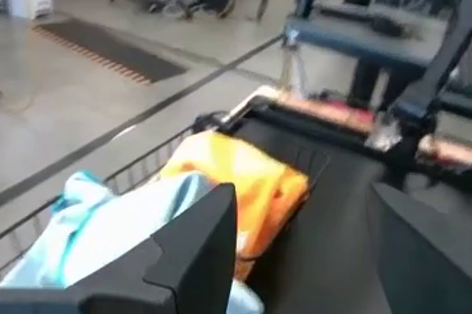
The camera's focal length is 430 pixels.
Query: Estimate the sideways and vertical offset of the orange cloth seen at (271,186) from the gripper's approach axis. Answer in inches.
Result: The sideways and vertical offset from the gripper's axis to the orange cloth seen at (271,186) is 0.2 in left and 7.9 in down.
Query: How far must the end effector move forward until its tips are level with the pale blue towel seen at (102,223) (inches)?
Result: Approx. 10.6 in.
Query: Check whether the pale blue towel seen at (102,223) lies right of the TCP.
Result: No
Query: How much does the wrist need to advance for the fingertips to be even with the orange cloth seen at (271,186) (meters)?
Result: 0.388 m in the pointing direction.
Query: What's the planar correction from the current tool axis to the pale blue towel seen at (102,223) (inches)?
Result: Move the gripper 6.9 in left and 7.1 in down.
